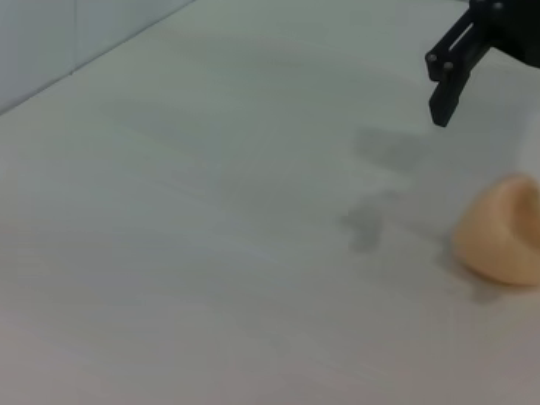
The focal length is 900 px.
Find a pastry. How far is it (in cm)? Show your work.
Location: (512, 232)
Opposite edges: (486, 189), (523, 287)
Span in pixels = √((523 - 486)² + (287 - 189)²) = 105 px
Physical span ≈ 5.4 cm
Depth = focal length × physical span / span in pixels = 900 × 5.4 / 105 = 46.3 cm
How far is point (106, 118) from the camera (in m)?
0.625
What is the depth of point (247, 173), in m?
0.569
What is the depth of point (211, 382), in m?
0.398
